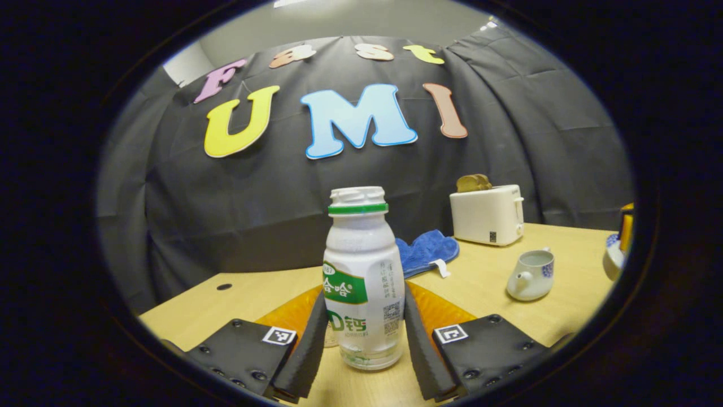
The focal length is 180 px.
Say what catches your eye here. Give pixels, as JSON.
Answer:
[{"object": "round coaster", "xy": [329, 338]}, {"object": "white water bottle", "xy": [361, 282]}, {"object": "white teapot", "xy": [530, 275]}]

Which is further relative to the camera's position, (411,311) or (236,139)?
(236,139)

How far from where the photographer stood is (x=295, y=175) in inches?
20.43

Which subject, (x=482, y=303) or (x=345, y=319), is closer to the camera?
(x=345, y=319)

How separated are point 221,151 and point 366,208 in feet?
2.194

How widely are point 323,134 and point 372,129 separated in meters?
0.155

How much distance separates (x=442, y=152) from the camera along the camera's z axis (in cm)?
54.7

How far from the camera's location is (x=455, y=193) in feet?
1.663

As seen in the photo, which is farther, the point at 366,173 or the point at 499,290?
the point at 366,173

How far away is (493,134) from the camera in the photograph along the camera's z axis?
1.872 ft

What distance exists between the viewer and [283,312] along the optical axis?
89mm

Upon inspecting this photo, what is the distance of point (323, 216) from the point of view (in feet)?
1.742

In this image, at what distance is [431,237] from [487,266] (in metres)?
0.201

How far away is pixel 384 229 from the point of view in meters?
0.107

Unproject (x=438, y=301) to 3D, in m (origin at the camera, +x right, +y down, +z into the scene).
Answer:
(0.053, 0.072, 0.098)

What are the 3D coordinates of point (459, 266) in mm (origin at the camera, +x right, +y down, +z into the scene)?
(232, 156, 356)

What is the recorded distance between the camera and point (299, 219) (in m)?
0.525

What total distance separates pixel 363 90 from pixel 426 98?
24.4 cm
